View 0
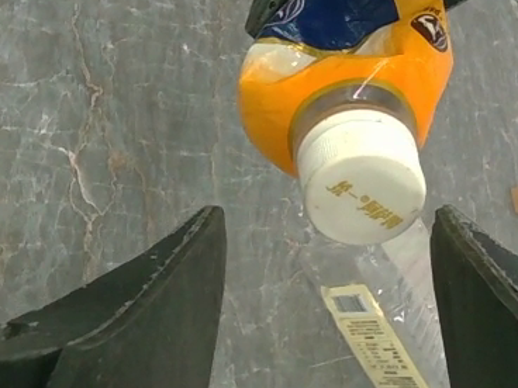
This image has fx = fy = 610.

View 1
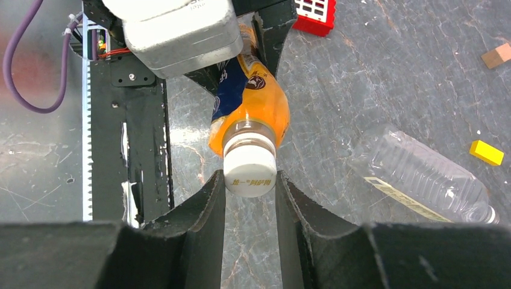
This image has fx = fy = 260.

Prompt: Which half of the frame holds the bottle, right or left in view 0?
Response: right

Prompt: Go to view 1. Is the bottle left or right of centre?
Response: right

